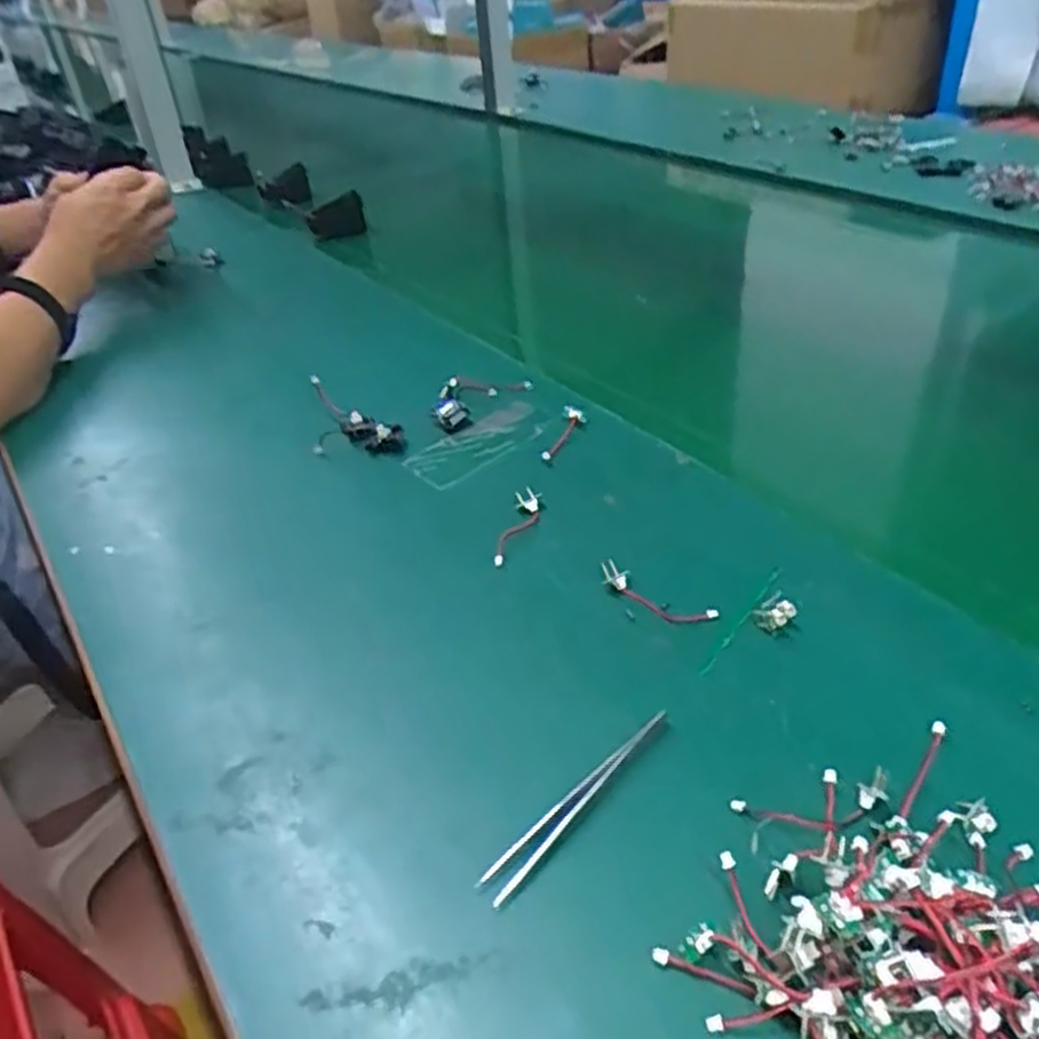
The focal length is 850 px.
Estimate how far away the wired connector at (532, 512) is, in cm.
46.9
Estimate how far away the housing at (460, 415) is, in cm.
59.4
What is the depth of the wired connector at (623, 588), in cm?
41.5
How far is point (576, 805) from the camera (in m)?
0.328
